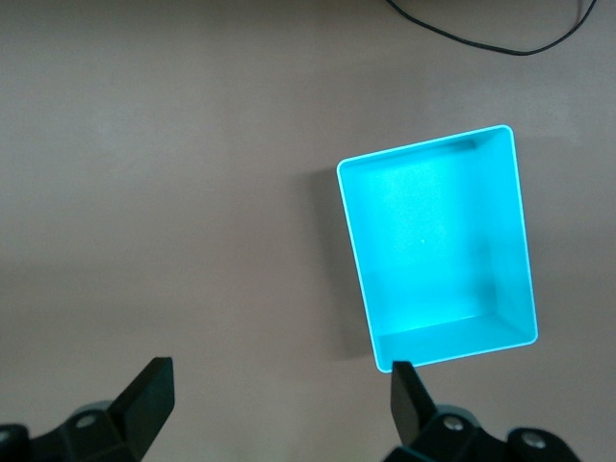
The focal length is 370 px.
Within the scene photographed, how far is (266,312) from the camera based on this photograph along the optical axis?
2.116 ft

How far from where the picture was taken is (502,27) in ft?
1.848

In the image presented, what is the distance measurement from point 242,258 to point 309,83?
0.304 metres

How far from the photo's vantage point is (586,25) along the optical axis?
0.561 m

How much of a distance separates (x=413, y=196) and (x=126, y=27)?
524 millimetres

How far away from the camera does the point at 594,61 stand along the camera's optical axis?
0.569 meters

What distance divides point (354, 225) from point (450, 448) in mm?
526

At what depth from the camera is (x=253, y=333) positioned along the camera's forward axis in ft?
2.139

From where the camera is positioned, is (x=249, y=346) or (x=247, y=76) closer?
(x=247, y=76)

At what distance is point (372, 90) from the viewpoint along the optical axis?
58.2 centimetres

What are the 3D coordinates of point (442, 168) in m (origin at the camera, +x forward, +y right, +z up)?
(0.598, 0.212, 0.102)

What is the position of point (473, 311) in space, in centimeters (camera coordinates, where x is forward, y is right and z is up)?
(63.4, 27.8, -13.5)

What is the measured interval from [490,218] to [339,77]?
32.9 cm

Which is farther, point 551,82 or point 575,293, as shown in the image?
point 575,293

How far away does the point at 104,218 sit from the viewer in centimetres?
62.3

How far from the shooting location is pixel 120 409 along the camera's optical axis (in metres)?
0.114

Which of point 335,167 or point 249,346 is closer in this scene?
point 335,167

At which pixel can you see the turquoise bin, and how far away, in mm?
(437, 252), 620 mm
